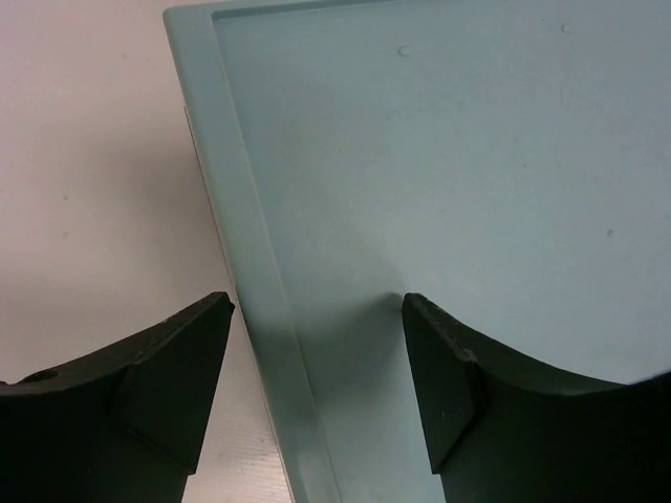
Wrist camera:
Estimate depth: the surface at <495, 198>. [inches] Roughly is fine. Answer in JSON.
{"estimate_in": 6}
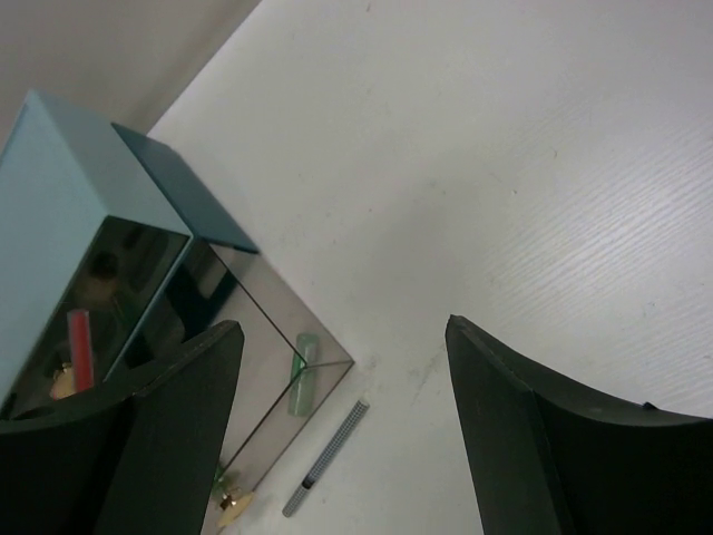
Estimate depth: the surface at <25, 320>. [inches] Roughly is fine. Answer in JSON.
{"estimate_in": 14}
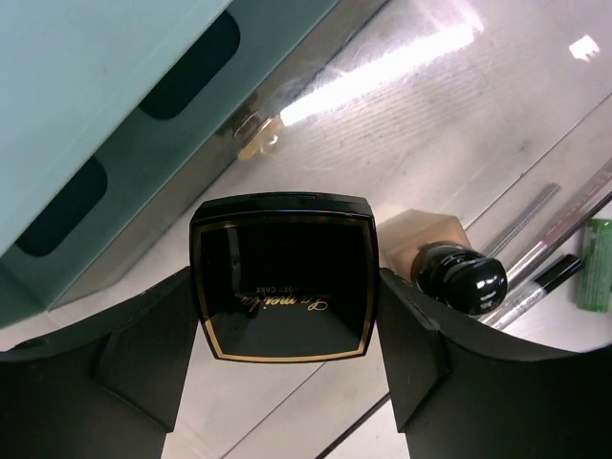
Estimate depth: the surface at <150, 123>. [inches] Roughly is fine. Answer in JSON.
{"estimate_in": 8}
